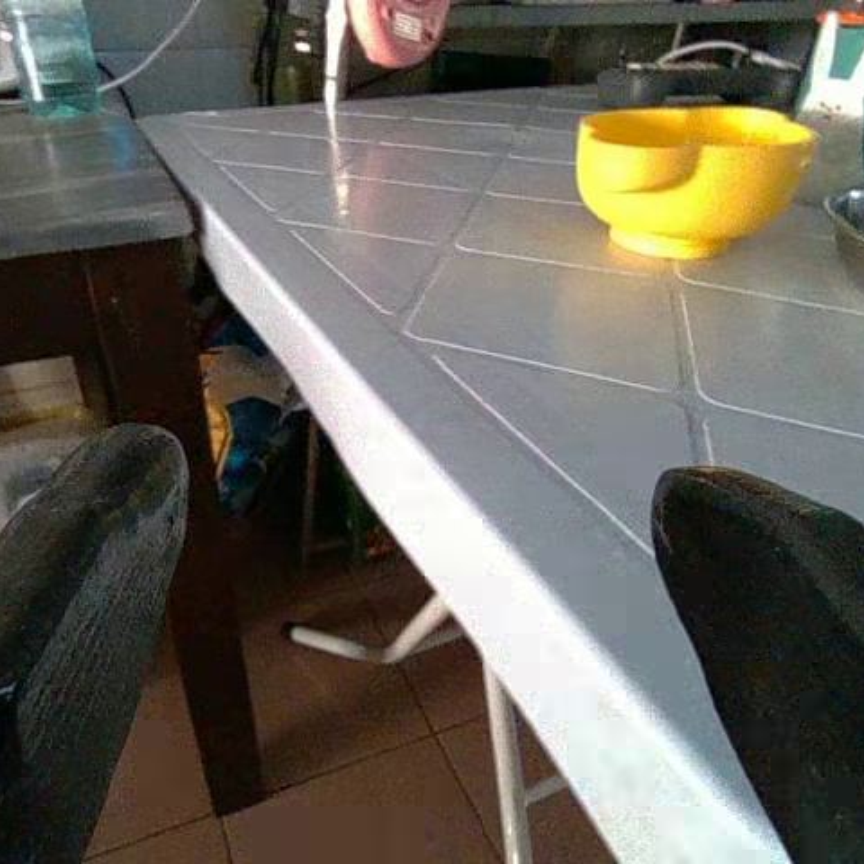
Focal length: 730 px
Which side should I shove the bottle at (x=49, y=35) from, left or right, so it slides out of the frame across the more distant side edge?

left

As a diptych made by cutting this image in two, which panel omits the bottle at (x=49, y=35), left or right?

right

